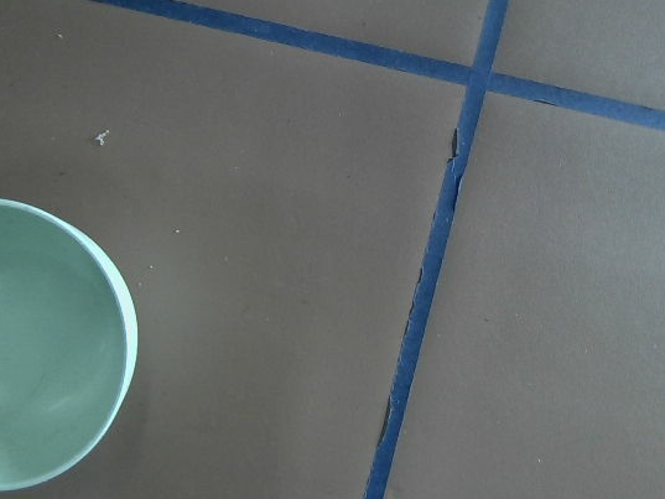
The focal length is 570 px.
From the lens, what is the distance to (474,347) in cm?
30.9

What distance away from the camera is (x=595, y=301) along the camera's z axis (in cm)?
30.7

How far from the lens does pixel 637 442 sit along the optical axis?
1.015 ft

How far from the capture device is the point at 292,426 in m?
0.31

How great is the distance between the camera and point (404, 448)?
1.025 ft

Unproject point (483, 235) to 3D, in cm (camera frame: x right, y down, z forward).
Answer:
(8.0, -0.7, 30.7)

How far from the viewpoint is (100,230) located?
1.024 feet

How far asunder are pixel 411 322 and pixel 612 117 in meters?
0.15

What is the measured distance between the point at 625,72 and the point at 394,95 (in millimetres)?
121

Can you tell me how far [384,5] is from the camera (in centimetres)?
30.2

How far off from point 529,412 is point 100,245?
0.819ft

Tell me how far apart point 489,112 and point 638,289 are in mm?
122

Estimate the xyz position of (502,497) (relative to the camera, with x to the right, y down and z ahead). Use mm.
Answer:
(91, 134, 312)

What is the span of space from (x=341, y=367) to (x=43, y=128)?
209 mm

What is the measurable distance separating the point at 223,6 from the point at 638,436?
12.56 inches

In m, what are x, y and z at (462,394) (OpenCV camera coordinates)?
(0.070, 0.078, 0.310)

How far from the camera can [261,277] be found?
310 mm

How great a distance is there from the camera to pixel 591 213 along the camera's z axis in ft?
1.00
